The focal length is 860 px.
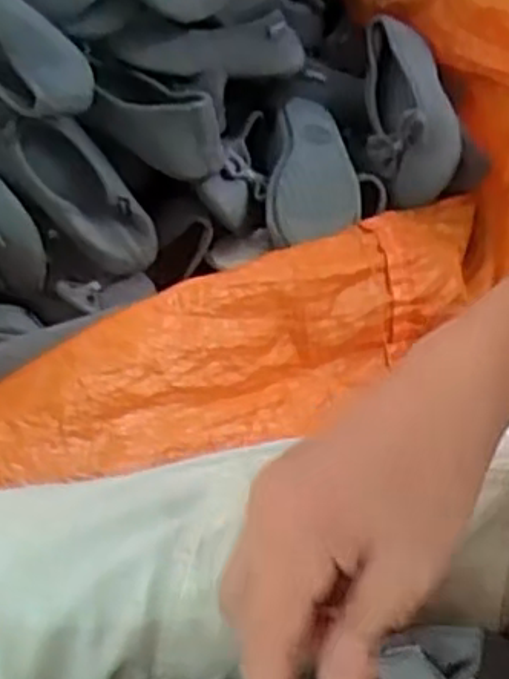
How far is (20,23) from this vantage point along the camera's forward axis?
0.798 meters

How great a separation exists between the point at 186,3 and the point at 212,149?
0.147 metres

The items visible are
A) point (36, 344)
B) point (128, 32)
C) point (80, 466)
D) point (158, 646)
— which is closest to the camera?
point (158, 646)

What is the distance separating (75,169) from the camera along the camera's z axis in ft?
2.805

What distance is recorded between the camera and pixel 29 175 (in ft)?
2.747

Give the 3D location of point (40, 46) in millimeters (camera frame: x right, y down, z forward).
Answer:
(-194, -263, 806)

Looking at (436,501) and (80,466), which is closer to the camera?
(436,501)

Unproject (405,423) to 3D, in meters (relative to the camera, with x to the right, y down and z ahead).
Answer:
(0.054, 0.031, 0.311)

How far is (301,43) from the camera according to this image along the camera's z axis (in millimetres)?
1036

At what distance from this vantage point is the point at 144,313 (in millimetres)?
723

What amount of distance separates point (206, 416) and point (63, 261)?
0.839 feet

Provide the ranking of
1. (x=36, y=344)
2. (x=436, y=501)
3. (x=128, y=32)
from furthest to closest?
1. (x=128, y=32)
2. (x=36, y=344)
3. (x=436, y=501)

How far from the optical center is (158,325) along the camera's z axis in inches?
28.49

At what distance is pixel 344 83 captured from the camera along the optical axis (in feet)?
3.456

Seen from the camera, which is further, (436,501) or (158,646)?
(158,646)

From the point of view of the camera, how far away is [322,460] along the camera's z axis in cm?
31.5

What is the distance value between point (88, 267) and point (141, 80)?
0.214 m

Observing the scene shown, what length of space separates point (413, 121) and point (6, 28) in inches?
16.10

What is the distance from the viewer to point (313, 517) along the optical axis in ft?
0.997

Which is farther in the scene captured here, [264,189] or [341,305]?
[264,189]

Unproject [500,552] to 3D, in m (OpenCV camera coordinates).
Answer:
(0.109, 0.095, 0.379)

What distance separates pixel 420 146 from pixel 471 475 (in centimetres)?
65.7

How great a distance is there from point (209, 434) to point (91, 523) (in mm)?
345
